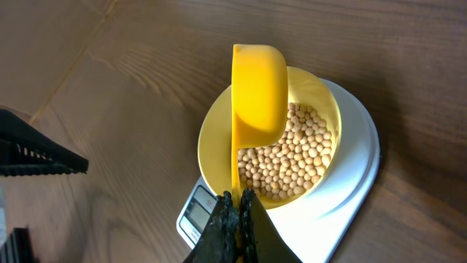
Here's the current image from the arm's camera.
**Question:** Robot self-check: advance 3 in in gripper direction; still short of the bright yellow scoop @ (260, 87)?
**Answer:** No.

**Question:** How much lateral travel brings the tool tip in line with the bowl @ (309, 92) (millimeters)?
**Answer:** right 62

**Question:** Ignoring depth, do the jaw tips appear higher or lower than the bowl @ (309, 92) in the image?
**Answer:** Lower.

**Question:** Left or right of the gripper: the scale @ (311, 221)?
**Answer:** right

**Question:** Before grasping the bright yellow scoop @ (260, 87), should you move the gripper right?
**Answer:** Yes.

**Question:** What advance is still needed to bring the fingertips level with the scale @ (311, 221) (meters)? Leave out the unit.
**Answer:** 0.075

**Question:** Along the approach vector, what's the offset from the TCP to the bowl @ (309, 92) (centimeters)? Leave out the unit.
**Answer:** 11.4

